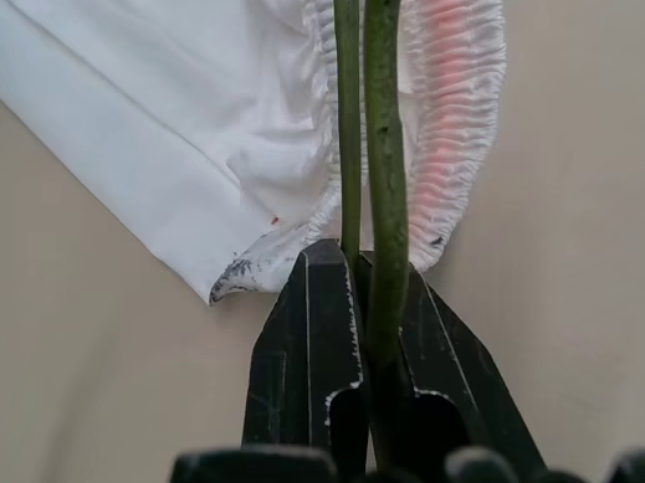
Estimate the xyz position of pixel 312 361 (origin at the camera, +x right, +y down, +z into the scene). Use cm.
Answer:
(-0.1, 1.5, 6.1)

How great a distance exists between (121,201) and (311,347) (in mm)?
139

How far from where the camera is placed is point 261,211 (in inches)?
5.80

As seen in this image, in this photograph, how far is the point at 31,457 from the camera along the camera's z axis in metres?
0.163

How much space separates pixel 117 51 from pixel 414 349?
177 millimetres

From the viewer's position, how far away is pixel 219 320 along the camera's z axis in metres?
0.172

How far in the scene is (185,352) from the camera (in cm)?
17.0

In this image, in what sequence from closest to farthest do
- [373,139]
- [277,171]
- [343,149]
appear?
1. [373,139]
2. [343,149]
3. [277,171]

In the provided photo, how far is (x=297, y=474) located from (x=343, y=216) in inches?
1.99

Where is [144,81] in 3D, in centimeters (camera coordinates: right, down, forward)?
(-6.5, -5.9, 17.7)

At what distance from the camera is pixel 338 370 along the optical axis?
6.0 centimetres

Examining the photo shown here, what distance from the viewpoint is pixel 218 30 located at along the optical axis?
172 millimetres

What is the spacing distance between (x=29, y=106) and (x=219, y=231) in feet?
0.331

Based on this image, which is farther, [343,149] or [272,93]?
[272,93]

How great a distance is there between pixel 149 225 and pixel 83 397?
0.063m

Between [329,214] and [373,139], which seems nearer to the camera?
[373,139]

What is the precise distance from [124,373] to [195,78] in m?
0.104

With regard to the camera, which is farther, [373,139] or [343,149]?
[343,149]

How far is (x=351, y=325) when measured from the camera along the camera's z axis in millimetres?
66

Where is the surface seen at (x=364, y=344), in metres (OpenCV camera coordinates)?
(0.006, 0.014, 0.066)

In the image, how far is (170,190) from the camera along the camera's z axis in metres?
0.159

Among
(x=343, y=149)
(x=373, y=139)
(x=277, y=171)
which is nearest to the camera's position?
(x=373, y=139)

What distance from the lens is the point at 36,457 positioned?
0.535 ft
